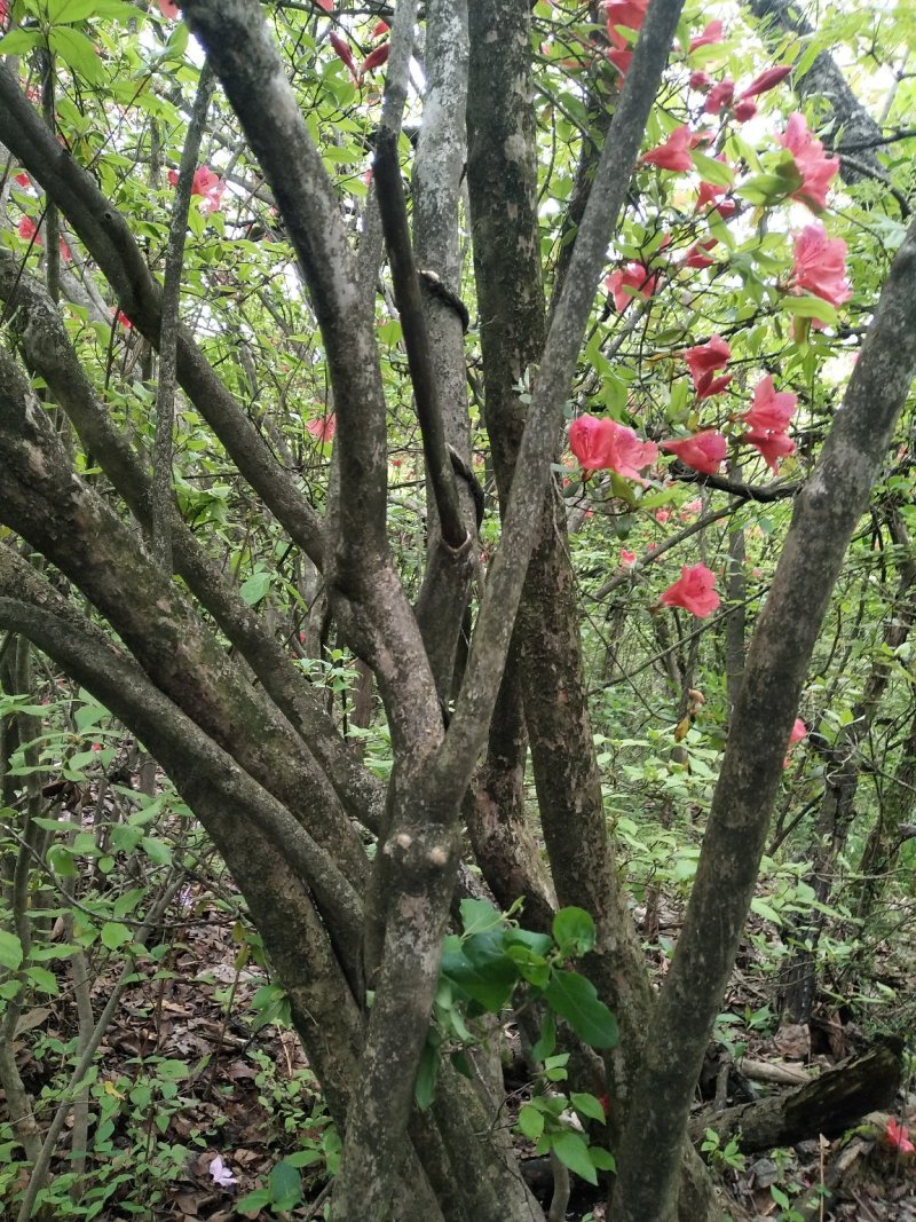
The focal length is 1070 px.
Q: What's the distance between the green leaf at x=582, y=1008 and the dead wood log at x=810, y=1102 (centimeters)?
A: 108.1 cm.
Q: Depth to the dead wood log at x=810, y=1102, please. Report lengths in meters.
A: 1.658 m.
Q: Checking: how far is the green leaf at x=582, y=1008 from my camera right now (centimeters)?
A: 79.6 cm.
